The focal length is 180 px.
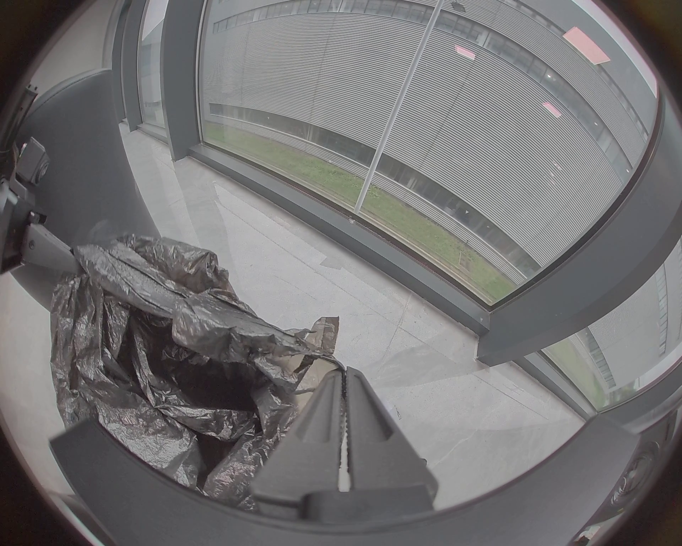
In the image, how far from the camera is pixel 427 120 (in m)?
0.29

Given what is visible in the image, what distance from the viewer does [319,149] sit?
44.8 cm

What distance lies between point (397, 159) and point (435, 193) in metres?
0.12

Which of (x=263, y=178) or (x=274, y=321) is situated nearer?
(x=274, y=321)

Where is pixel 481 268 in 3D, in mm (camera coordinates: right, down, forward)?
(372, -15, 415)

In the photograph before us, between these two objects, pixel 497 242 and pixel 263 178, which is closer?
pixel 497 242

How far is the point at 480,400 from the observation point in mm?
345

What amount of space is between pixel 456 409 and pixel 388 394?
0.618 feet

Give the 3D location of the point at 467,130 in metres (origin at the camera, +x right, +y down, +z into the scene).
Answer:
(0.249, -0.282, 0.259)

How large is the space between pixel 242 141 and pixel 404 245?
0.68 metres

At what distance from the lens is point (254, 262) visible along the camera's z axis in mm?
409

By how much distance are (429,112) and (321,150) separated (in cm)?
28.8

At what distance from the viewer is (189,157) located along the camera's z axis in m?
0.62

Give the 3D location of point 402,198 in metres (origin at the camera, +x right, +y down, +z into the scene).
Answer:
(0.154, -0.188, 0.427)

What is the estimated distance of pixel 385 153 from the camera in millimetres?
376

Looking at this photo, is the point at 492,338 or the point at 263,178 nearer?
the point at 492,338

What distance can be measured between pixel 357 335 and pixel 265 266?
257 mm

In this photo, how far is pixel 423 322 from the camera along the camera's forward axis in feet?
1.40

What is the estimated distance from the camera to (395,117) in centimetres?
31.2

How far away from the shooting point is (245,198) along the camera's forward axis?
526mm

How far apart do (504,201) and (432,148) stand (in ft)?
0.63
